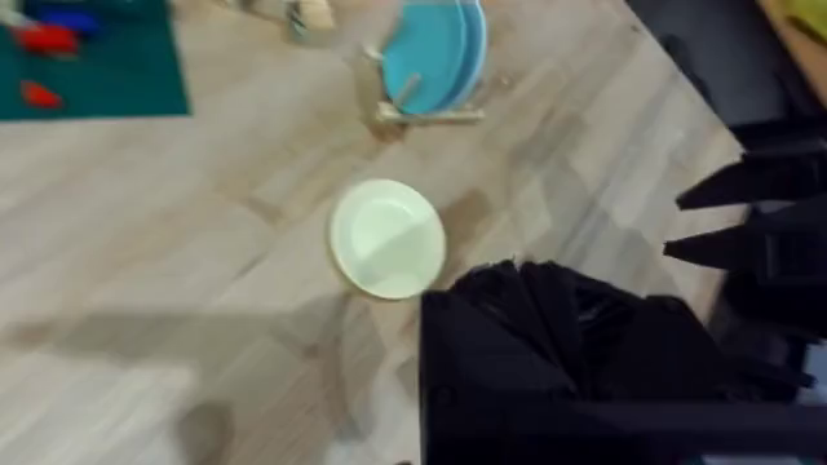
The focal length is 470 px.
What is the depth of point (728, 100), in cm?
160.4
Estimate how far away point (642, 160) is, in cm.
66.2
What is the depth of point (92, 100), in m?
0.362
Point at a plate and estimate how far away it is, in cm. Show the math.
Position in the image: (385, 225)
Endpoints: (387, 180), (387, 299)
Size in the image = 299 - 180 = 119 px
Real size ~ 11.4 cm
Distance from the camera = focal length * real size / size in the image = 470 * 11.4 / 119 = 45.0 cm
